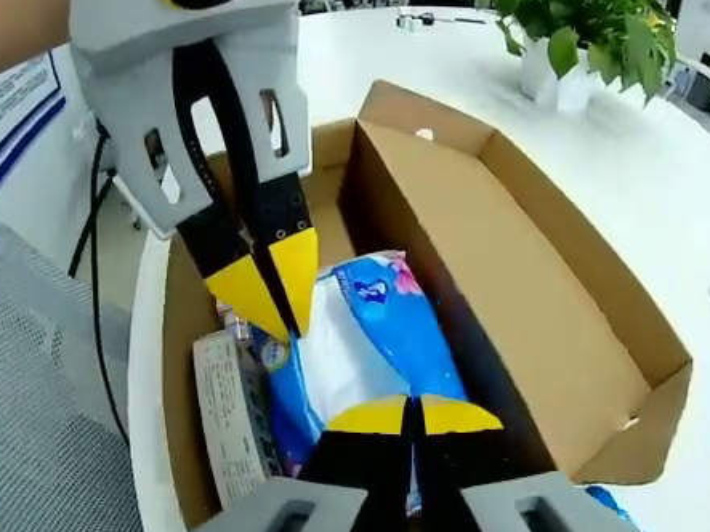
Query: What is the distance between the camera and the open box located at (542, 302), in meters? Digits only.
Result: 0.180
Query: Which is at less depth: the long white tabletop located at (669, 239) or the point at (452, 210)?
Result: point at (452, 210)
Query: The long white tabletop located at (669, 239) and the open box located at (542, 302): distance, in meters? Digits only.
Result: 0.265
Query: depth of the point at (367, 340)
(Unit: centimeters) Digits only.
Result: 14.5
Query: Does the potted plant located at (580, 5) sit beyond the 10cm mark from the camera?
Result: yes
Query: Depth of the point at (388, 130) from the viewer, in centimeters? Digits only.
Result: 28.0
